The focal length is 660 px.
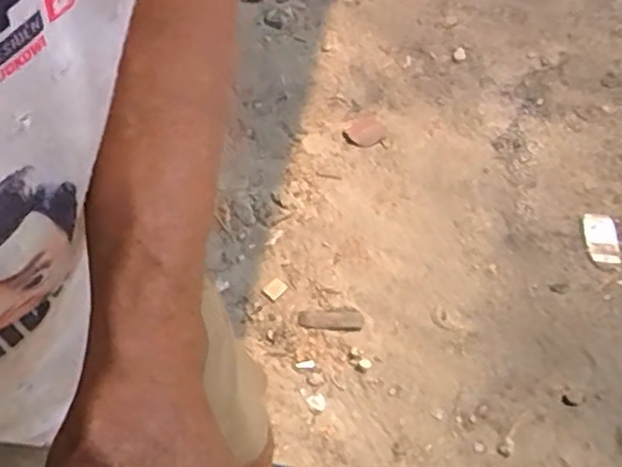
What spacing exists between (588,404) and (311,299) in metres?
0.558

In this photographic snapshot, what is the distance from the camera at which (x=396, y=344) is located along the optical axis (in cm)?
130.1

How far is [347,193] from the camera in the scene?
4.735 feet

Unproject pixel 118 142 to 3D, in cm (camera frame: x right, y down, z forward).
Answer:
(-8.2, -3.9, 27.9)

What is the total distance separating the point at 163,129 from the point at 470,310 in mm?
1143

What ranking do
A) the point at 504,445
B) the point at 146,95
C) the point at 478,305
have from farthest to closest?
the point at 478,305, the point at 504,445, the point at 146,95

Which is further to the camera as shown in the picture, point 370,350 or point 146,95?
point 370,350

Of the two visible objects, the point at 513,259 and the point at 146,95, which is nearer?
the point at 146,95

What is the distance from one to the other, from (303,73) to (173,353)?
4.711 ft

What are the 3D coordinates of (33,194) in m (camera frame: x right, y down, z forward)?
(-0.099, -0.014, 0.233)

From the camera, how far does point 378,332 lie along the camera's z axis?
4.299 ft

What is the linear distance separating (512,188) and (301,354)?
604 mm

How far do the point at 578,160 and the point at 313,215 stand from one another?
2.071ft

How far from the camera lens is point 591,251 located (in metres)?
1.410

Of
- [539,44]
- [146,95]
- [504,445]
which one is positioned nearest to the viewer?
[146,95]

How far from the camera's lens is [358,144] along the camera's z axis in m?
1.502

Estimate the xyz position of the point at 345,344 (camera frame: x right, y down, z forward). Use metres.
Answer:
(0.066, 0.215, 1.294)

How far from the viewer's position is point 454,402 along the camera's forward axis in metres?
1.255

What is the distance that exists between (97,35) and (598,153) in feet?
4.979

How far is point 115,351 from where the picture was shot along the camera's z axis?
0.847ft

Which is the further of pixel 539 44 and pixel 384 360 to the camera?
pixel 539 44

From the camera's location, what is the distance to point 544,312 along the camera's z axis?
4.436 feet

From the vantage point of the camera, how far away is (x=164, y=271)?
270 mm
